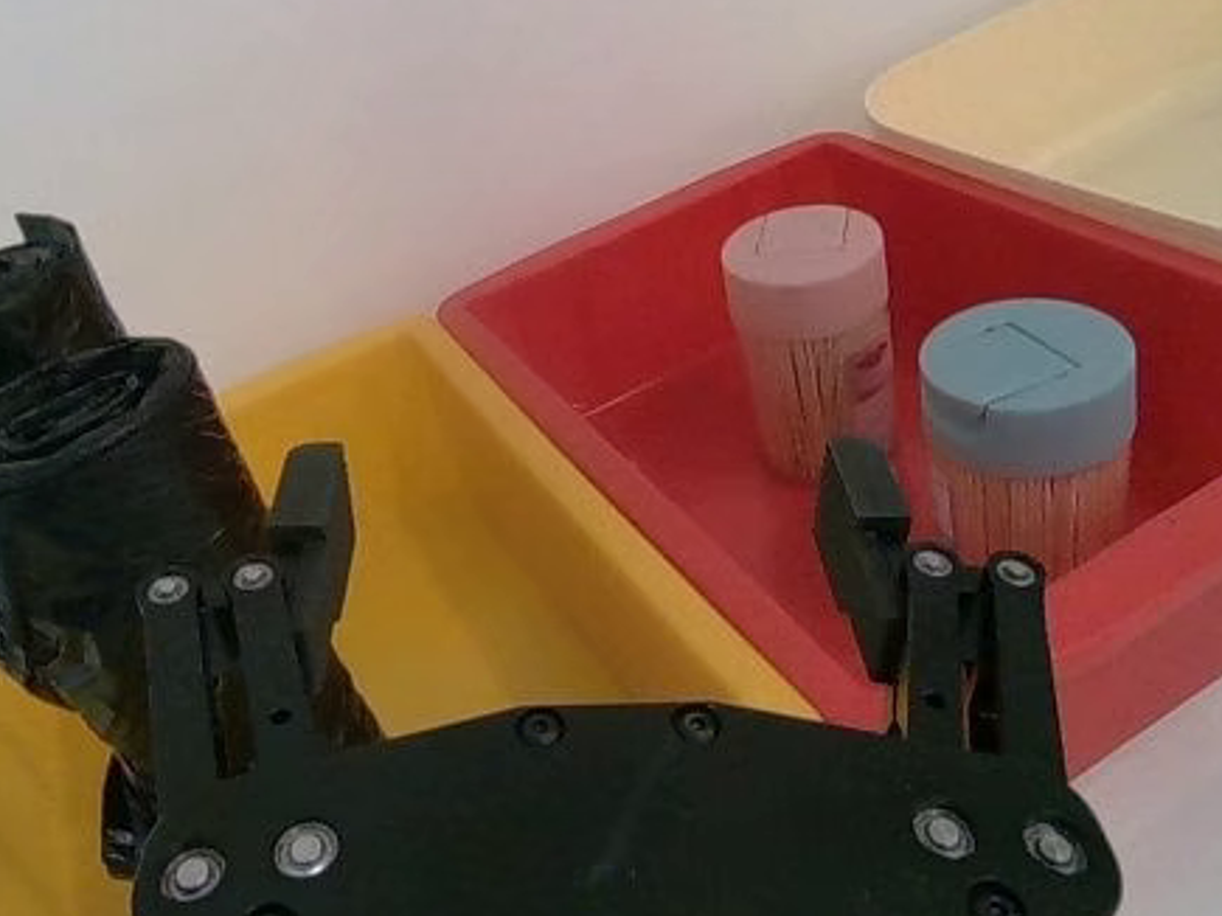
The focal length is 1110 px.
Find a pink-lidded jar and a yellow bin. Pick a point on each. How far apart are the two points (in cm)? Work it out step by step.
Pink-lidded jar: at (804, 330), depth ≈ 32.1 cm
Yellow bin: at (493, 543), depth ≈ 36.4 cm
Gap in the image plane ≈ 11.6 cm
Depth gap = 36.4 - 32.1 = 4.3 cm
Total distance = √(gap in the image plane² + depth gap²) = √(11.6² + 4.3²) = 12.4 cm
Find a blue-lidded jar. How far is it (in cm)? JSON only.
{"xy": [1029, 414], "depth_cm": 24.7}
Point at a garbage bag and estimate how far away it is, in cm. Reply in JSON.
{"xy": [99, 465], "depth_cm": 17.3}
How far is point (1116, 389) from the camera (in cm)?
24.7
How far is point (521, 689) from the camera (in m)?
0.31
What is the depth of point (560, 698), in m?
0.30
